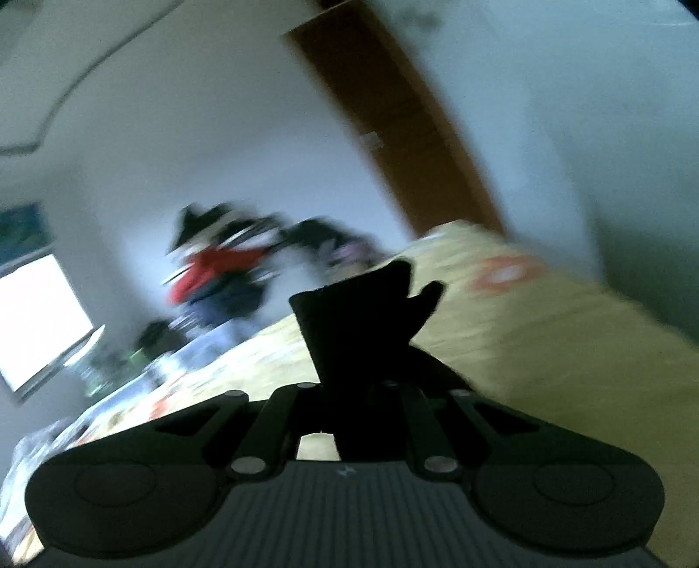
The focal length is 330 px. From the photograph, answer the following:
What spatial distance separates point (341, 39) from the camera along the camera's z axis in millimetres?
1937

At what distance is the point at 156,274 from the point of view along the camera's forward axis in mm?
2650

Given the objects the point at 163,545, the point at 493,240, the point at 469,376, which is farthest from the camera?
the point at 493,240

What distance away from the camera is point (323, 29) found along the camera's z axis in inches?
75.57

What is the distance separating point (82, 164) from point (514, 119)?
3.554 m

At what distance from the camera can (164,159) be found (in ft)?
7.618

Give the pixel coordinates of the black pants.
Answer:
[350, 315]

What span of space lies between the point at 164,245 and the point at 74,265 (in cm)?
100.6

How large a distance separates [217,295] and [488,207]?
159.2 cm

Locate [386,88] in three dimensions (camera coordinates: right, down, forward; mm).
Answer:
(290, -1510, 2062)

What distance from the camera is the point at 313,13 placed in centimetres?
193.0

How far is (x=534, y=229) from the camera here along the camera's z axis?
1.059m

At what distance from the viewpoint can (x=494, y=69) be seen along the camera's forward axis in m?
0.643

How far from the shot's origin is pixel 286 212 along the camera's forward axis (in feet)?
8.114

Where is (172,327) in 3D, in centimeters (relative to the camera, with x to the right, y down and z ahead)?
(-166.1, 32.1, 278.5)

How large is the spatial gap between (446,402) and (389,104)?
8.171 feet

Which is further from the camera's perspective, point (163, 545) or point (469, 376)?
point (469, 376)

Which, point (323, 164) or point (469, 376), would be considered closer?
point (469, 376)
